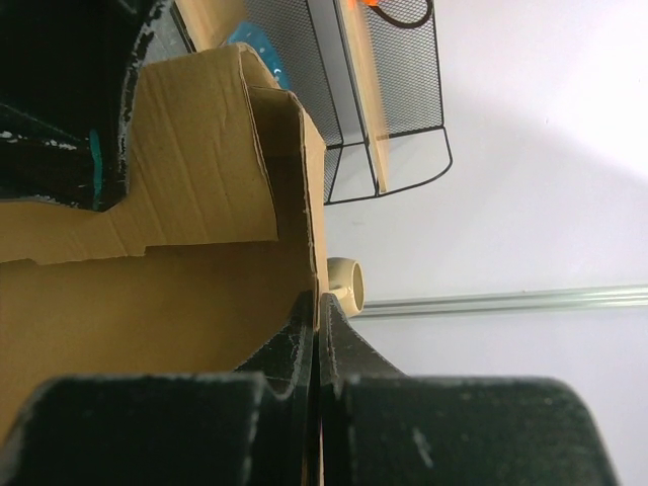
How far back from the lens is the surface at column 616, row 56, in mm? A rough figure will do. The distance from the camera to the surface at column 616, row 56 is 505 millimeters.
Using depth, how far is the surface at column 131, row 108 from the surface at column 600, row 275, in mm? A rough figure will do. The distance of the surface at column 131, row 108 from the surface at column 600, row 275 is about 830 millimeters.
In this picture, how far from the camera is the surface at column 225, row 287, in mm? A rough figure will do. The surface at column 225, row 287 lies at roughly 170 millimeters from the camera.
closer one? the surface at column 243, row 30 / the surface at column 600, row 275 In the comparison between the surface at column 243, row 30 and the surface at column 600, row 275, the closer to the camera is the surface at column 243, row 30.
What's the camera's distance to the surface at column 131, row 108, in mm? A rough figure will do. From the lens, the surface at column 131, row 108 is about 96 millimeters away.
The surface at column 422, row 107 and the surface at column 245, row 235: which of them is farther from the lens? Depth comparison of the surface at column 422, row 107 and the surface at column 245, row 235: the farther is the surface at column 422, row 107.
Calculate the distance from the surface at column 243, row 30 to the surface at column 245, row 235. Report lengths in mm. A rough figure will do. The surface at column 243, row 30 and the surface at column 245, row 235 sit about 395 millimeters from each other.
